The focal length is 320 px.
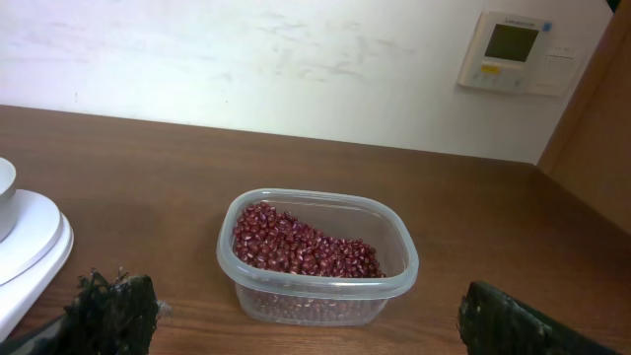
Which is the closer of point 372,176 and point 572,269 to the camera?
point 572,269

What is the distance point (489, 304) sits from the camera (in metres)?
0.082

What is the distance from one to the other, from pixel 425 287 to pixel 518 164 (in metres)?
0.502

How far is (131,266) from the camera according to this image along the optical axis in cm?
30.2

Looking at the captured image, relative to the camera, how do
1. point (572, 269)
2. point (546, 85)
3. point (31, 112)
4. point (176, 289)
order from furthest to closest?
point (546, 85) → point (31, 112) → point (572, 269) → point (176, 289)

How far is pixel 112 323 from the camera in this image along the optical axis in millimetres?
75

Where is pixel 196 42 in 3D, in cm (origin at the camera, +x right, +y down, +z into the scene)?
(-19.6, -22.6, 53.7)

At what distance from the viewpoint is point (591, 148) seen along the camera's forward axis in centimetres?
59.6

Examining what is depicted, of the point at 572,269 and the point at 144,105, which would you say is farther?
the point at 144,105

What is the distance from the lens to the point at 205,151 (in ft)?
1.718

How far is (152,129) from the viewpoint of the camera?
565 mm

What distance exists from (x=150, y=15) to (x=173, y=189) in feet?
0.997

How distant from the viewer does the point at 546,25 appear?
1.852 feet

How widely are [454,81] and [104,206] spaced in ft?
1.976

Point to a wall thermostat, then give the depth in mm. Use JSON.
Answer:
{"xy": [515, 49], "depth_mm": 581}

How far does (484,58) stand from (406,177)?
270 mm

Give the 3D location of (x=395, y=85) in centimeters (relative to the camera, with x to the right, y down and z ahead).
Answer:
(15.6, -17.1, 59.9)

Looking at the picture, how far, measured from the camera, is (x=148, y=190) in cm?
40.7
